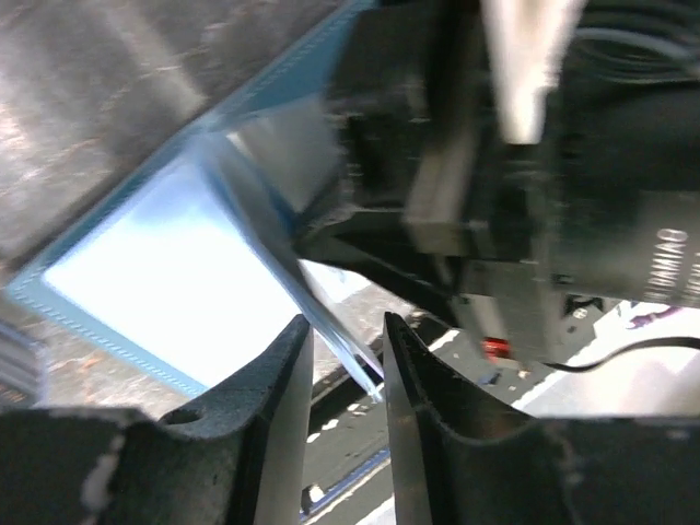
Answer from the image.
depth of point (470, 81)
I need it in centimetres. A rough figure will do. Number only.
7

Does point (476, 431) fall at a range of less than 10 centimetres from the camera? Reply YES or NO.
YES

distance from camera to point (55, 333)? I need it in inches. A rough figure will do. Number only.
7

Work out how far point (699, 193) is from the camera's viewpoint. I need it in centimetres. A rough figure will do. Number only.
7

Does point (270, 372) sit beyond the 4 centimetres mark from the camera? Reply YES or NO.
YES

